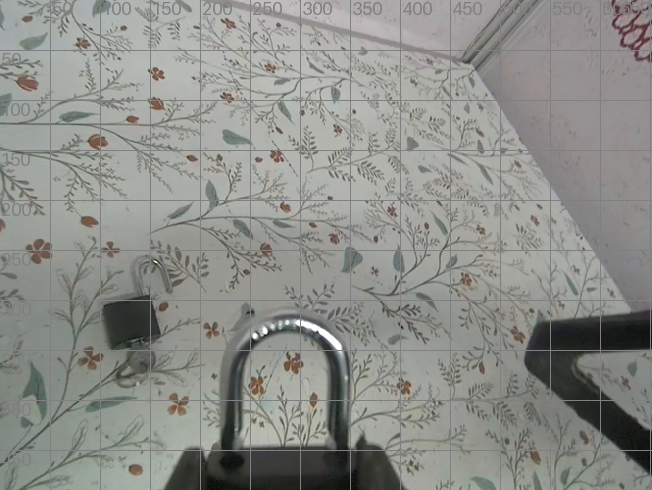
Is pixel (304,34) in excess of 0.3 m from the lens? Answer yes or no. Yes
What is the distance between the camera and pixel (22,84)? Roughly 0.34 m
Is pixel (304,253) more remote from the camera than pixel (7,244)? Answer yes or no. Yes
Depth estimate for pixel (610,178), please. Roughly 0.71 m
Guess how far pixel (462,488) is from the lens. Roughly 0.37 m
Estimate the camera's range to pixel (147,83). Roughly 0.41 m
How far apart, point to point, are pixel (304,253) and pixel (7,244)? Roughly 0.23 m
